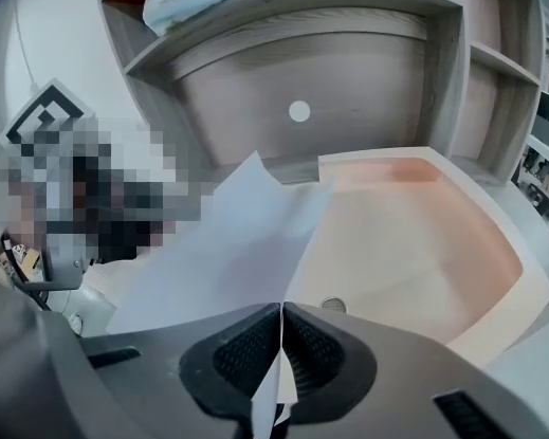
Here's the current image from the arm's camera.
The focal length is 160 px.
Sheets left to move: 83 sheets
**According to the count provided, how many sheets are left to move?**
There are 83 sheets left to move.

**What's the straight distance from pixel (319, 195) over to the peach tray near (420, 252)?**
Around 17.9 cm

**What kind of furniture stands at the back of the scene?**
A grey wood-grain shelving unit.

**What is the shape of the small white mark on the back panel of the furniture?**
Round.

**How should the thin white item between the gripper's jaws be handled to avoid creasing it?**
Grip it lightly and avoid bending it.

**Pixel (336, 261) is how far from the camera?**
Around 18.4 cm

